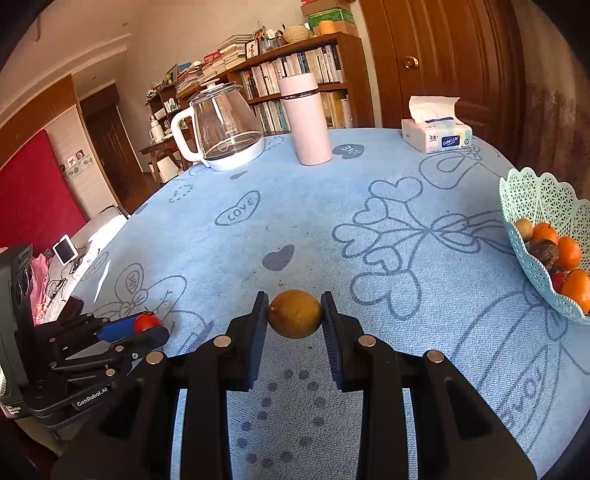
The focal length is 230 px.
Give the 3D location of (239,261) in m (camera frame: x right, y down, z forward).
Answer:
(-0.057, 0.021, 0.240)

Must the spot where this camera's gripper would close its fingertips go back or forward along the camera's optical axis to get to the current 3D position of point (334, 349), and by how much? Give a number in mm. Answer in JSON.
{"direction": "back", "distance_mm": 50}

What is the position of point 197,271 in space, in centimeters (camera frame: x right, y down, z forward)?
(-10.9, 3.4, 24.3)

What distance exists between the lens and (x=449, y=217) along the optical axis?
0.690 feet

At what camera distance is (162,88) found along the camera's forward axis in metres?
1.781

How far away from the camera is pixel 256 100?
121.3 cm

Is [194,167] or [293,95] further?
[194,167]

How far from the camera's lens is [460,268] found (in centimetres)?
16.3

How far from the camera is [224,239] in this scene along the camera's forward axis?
275 mm

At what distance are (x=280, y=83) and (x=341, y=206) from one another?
224mm

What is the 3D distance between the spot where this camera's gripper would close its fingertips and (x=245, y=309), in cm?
7.9

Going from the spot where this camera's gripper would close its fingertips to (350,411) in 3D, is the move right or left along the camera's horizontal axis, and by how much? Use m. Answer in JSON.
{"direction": "right", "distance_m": 0.035}

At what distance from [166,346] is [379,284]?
199mm

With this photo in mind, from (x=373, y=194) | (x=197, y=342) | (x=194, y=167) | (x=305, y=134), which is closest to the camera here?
(x=197, y=342)

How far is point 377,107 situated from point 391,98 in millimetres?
103

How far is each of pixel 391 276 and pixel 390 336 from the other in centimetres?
5.6

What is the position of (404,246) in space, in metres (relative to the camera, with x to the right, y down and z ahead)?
(0.108, 0.004, 0.200)

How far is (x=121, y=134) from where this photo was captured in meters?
3.445

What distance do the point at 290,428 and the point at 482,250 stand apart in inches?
8.95

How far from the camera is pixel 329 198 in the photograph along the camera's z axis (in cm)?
28.8

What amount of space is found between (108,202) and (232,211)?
365.2 cm

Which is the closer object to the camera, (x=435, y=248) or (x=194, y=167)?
(x=435, y=248)

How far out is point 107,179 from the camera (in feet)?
8.376

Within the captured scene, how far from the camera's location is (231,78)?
114.6 cm

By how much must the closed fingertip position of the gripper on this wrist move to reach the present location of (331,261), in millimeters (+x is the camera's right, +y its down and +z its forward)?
(35, -18, 81)

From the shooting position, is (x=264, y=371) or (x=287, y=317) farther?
(x=264, y=371)

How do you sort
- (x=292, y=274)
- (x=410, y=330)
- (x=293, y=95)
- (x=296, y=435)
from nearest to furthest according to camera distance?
1. (x=296, y=435)
2. (x=410, y=330)
3. (x=292, y=274)
4. (x=293, y=95)
